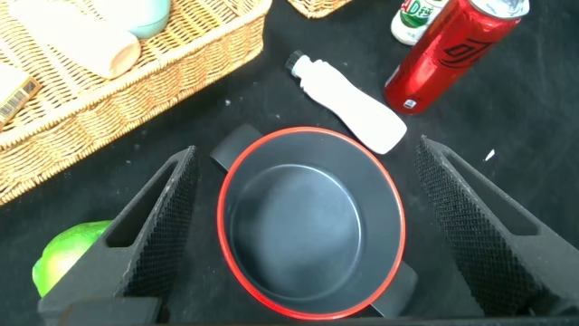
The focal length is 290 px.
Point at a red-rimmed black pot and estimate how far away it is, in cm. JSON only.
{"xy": [312, 231], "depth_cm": 28.3}
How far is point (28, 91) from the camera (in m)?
0.267
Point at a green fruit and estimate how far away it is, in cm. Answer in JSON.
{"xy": [69, 244], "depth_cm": 19.2}
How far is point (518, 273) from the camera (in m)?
0.070
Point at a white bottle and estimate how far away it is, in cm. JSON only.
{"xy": [374, 123], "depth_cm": 30.5}
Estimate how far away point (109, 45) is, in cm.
27.6
